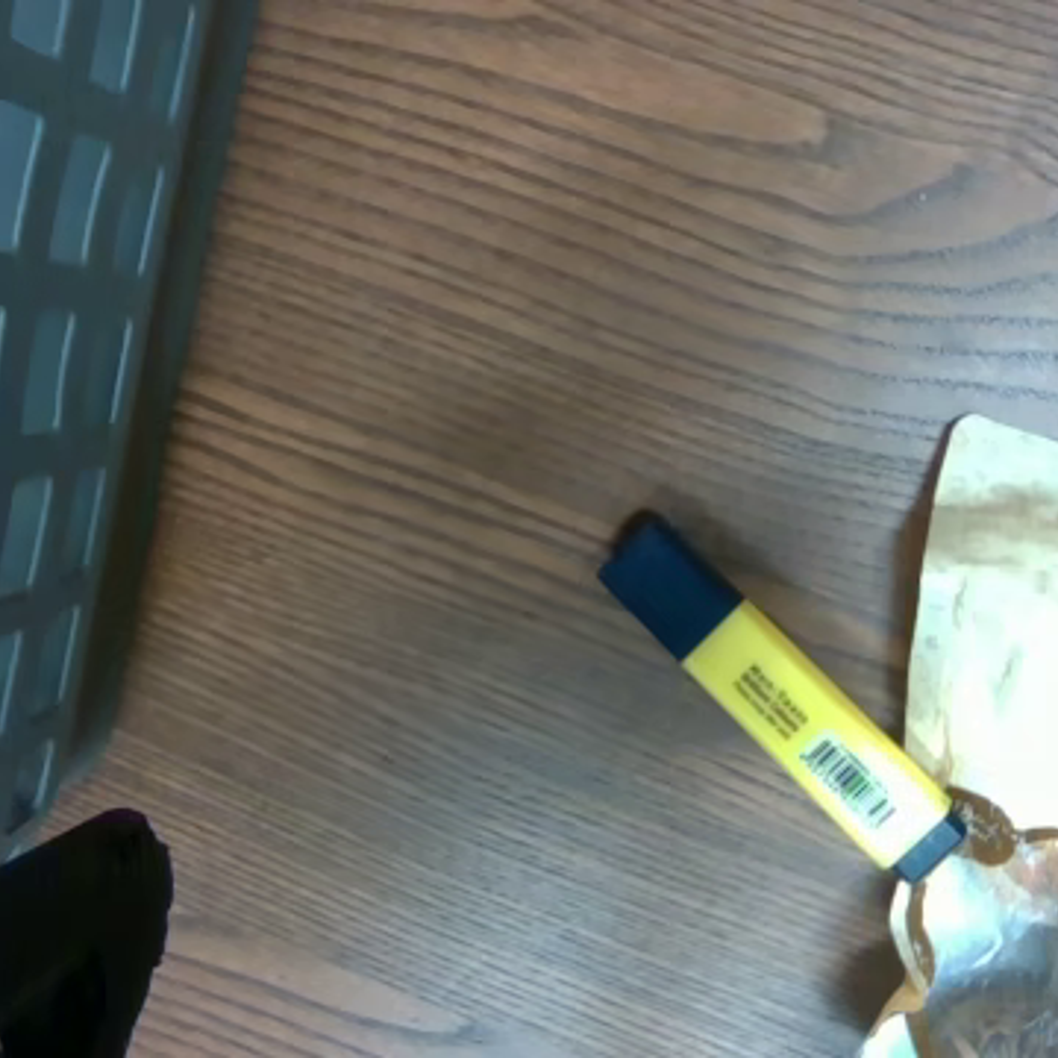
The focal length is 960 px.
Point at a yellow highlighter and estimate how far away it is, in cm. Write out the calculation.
Pixel: (850, 765)
Edge pixels: (623, 539), (941, 857)
Span in pixels = √((941 - 623)² + (857 - 539)²) = 450 px
True span ≈ 12.0 cm
Depth = focal length × true span / span in pixels = 960 × 12.0 / 450 = 25.6 cm
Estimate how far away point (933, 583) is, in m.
0.245
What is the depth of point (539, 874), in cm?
28.5
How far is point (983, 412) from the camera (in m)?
0.256
